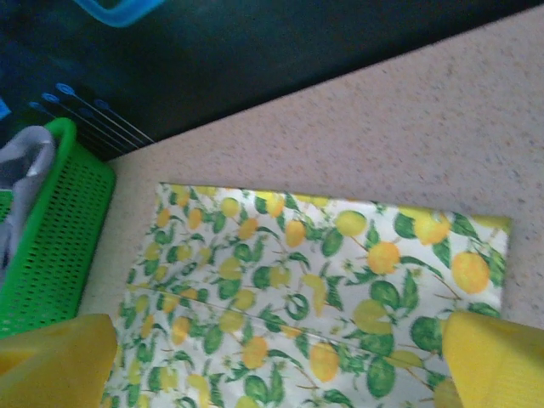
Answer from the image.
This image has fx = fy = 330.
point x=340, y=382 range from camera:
22 cm.
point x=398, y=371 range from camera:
20 cm.
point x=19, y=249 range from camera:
35 cm.
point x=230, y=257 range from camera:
32 cm.
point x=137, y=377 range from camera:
32 cm.
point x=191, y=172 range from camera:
41 cm.
